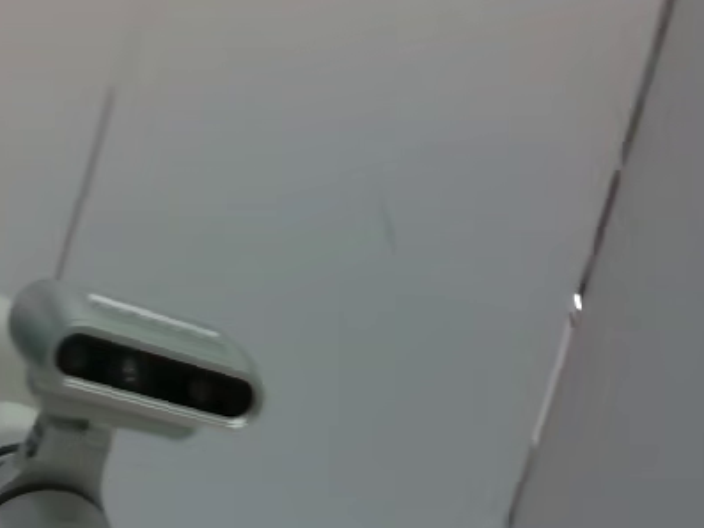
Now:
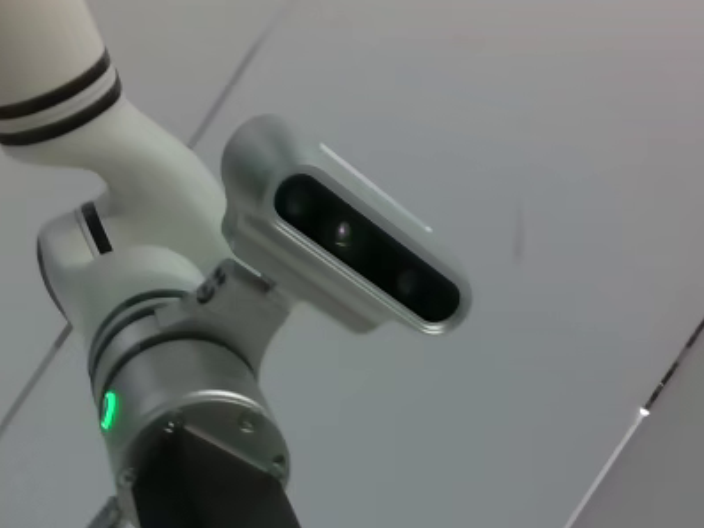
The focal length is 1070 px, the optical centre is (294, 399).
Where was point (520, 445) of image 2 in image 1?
[453, 427]
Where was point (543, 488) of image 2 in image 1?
[486, 459]
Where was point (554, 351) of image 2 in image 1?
[459, 332]
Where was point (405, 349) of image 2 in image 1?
[320, 371]
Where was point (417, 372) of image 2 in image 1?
[338, 389]
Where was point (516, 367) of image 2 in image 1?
[428, 357]
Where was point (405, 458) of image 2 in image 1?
[349, 470]
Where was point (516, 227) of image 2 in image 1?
[390, 229]
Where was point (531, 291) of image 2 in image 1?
[421, 283]
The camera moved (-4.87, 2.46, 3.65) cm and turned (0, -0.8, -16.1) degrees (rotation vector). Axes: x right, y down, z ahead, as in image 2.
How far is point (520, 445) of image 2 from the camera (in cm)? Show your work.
Same point in image 1: (453, 427)
Lens distortion: small
Corrected for the turn = (453, 427) rotated by (0, 0.8, 16.1) degrees = (454, 472)
Disparity in x = 454 - 520 = -66 px
Pixels from centre = 454 - 294 = 160 px
Depth = (focal length · move right - pixels from centre · move ahead) / disparity = (1070 · (-4.87) - 160 · 3.65) / (-66) = (-5210.9 - 584) / (-66) = -5794.9 / (-66) = 87.8 cm
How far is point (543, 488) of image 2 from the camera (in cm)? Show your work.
Same point in image 1: (486, 459)
Lens distortion: small
Corrected for the turn = (486, 459) rotated by (0, 0.8, 16.1) degrees = (477, 512)
Disparity in x = 477 - 543 = -66 px
Pixels from centre = 477 - 294 = 183 px
Depth = (focal length · move right - pixels from centre · move ahead) / disparity = (1070 · (-4.87) - 183 · 3.65) / (-66) = (-5210.9 - 667.95) / (-66) = -5878.85 / (-66) = 89.1 cm
